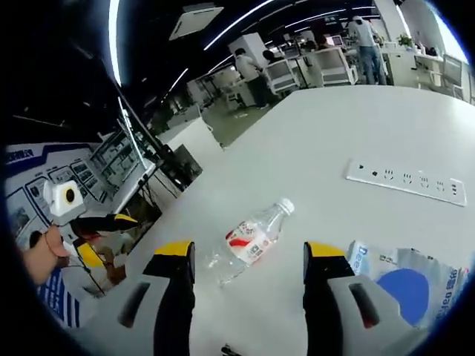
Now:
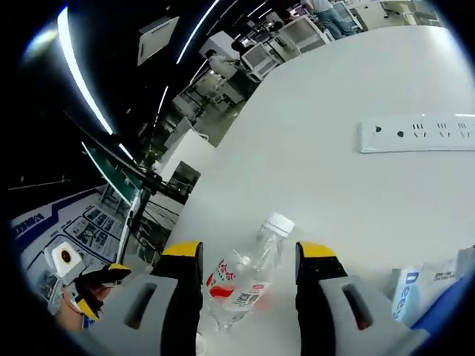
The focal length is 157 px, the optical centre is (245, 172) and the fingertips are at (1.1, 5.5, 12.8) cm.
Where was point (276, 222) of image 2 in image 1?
[284, 203]
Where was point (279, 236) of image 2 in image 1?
[284, 213]
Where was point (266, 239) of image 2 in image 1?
[277, 212]
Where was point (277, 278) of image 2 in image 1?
[278, 242]
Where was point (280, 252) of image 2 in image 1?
[279, 225]
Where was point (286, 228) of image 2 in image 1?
[289, 208]
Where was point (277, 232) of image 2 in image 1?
[284, 209]
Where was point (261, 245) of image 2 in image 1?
[273, 215]
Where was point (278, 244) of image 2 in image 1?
[282, 218]
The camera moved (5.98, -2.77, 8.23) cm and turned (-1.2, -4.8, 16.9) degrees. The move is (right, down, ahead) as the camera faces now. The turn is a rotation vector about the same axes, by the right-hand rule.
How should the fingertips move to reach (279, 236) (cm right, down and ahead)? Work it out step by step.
Same point in image 1: (284, 213)
Lens distortion: too large to triangulate
Depth ≈ 13.9 cm
Right of the camera ≈ 3.2 cm
Down from the camera ≈ 6.1 cm
From the fingertips = (right, down, depth) - fingertips = (3.2, 6.1, 13.9) - (1.1, 5.5, 12.8) = (2.1, 0.6, 1.1) cm
Would the fingertips close on that exact spot? maybe
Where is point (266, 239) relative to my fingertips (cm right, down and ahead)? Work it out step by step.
Same point in image 1: (277, 212)
Lens distortion: small
With the camera's turn undone = (277, 212) rotated by (1.2, 4.8, -16.9) degrees = (301, 196)
Disparity in y = 196 - 239 = -43 px
Pixels from centre = 196 - 172 = 24 px
Depth = (focal length * move down - pixels from centre * move ahead) / disparity = (157 * (-2.77) - 24 * 8.23) / (-43) = (-434.89 - 197.52) / (-43) = -632.41 / (-43) = 14.7 cm
Right of the camera ≈ 2.1 cm
Down from the camera ≈ 6.8 cm
From the fingertips = (right, down, depth) - fingertips = (2.1, 6.8, 14.7) - (1.1, 5.5, 12.8) = (1.0, 1.3, 1.9) cm
Would the fingertips close on that exact spot? no
